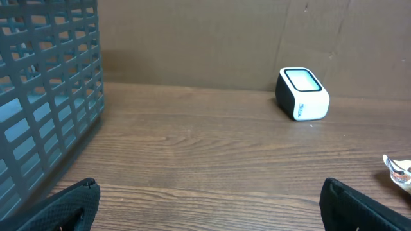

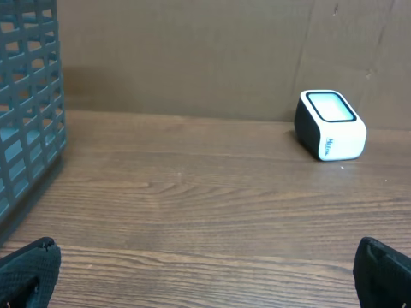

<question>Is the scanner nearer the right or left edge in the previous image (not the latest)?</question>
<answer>Right.</answer>
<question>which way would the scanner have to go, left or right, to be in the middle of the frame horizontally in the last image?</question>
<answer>Left.</answer>
